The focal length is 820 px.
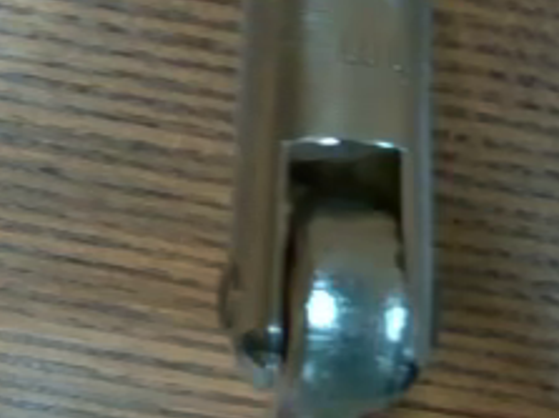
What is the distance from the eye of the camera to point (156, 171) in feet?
0.281

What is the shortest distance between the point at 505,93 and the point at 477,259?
0.018m

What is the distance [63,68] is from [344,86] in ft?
0.104

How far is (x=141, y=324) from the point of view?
0.299ft

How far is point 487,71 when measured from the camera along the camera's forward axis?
85 millimetres

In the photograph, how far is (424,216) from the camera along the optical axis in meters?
0.066

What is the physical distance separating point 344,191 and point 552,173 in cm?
3.4

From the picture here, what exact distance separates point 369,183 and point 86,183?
3.4cm

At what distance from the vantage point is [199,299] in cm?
9.1

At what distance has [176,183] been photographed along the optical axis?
8.6 cm

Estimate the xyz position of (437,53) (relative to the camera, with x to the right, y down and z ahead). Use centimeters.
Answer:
(1.5, -1.5, 8.4)

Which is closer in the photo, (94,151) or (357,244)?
(357,244)

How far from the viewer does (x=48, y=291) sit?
0.089 m

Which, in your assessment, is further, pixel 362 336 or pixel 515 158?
pixel 515 158

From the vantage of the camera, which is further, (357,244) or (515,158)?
(515,158)

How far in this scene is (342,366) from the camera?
0.201ft

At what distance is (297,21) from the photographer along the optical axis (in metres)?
0.067

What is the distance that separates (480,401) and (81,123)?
55 mm

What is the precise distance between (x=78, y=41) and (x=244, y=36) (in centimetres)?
1.9

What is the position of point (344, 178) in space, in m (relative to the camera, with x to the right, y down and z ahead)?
(0.005, -0.002, 0.065)

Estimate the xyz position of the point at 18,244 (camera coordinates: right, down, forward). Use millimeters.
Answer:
(-29, 4, 87)
